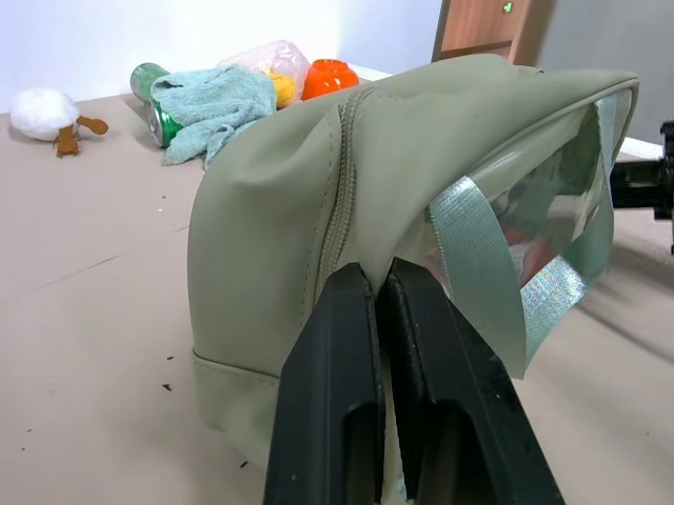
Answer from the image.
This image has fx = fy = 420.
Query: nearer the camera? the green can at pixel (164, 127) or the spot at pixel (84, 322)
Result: the spot at pixel (84, 322)
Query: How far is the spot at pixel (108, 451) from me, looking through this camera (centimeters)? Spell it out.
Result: eighteen centimetres
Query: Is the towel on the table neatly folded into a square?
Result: No, it's crumpled.
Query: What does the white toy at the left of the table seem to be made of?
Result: It seems to be made of soft, fluffy plush fabric.
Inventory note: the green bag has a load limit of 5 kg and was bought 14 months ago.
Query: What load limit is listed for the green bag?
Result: 5 kg
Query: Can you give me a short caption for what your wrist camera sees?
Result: A black gripper holds a sage-green zippered bag above a table with assorted items in the background.
